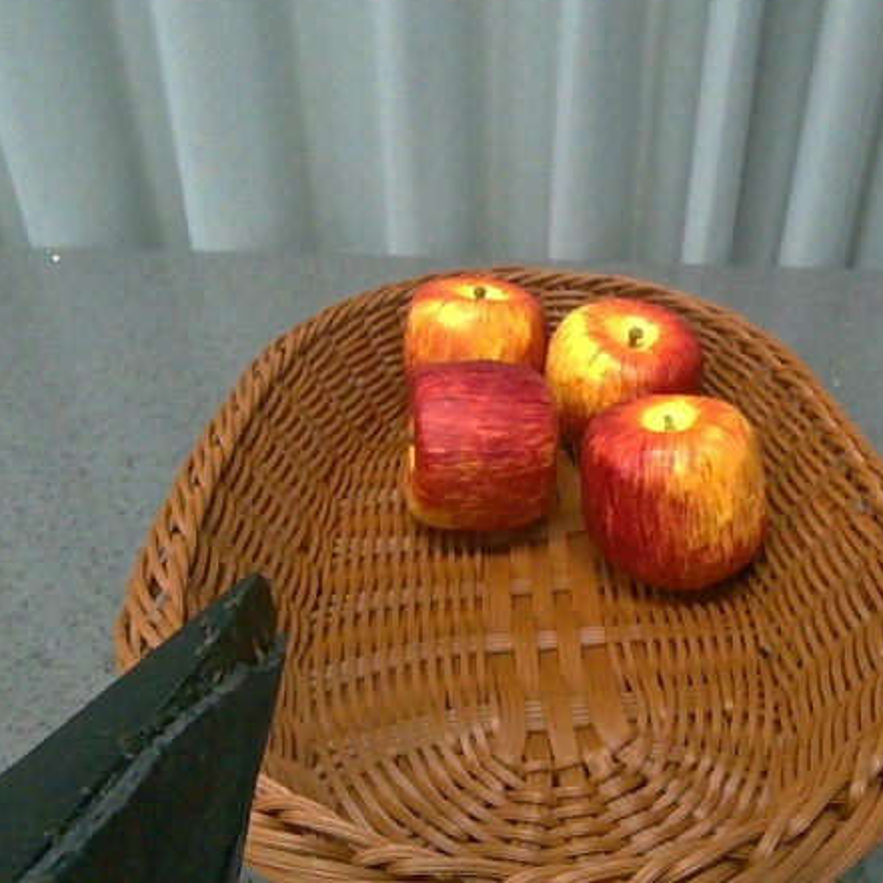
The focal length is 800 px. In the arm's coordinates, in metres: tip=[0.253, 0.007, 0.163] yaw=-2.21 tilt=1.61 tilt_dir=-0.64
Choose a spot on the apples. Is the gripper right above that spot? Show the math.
Apples: at (669, 489)
Spot straight below the gripper: below the image
Error right in the image ≈ 0.042 m
Error up in the image ≈ 0.141 m
Image right, in the arm's axes = (cos(yaw), sin(yaw)) = (cos(-2.21), sin(-2.21)) = (-0.597, -0.803)
Image up, in the arm's axes = (-sin(yaw), cos(yaw)) = (0.803, -0.597)
Move = error right × image right + error up × image up = 0.042 × (-0.597, -0.803) + 0.141 × (0.803, -0.597) = (0.088, -0.118) m
Target = tip + move = (0.253, 0.007) + (0.088, -0.118) = (0.341, -0.111) m
Distance to move = √(0.088² + (-0.118)²) = 0.147 m
Lined up (within 0.02 m)? 0.147 ≥ 0.02, so no
